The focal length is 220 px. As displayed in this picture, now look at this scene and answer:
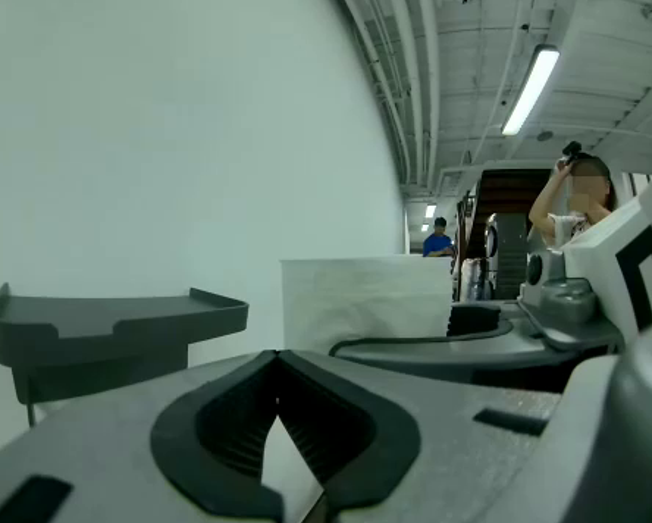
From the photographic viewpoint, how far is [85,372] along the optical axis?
0.105 m

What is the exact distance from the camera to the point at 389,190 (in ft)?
6.810

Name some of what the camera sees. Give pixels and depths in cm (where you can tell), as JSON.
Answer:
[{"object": "roll", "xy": [364, 303], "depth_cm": 10.5}, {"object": "holder", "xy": [112, 325]}]

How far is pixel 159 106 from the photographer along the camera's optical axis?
0.497 feet

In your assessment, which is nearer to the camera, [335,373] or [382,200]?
[335,373]

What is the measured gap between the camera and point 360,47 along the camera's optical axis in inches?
48.36

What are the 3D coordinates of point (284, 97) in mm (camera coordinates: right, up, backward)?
(-69, 326, -369)

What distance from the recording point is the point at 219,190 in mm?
243

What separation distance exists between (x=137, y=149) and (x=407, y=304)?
0.244 meters

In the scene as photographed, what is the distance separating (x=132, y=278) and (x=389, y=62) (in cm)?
207.3

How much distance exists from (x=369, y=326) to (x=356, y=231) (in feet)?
2.612

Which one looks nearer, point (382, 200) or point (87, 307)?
point (87, 307)

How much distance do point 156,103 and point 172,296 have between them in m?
0.205

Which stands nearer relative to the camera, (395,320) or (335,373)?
(335,373)

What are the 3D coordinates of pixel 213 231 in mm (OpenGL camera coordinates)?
(-133, 36, -240)

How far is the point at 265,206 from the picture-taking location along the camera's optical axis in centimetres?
33.4

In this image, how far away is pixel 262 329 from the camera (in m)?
0.343

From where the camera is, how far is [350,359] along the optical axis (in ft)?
0.316
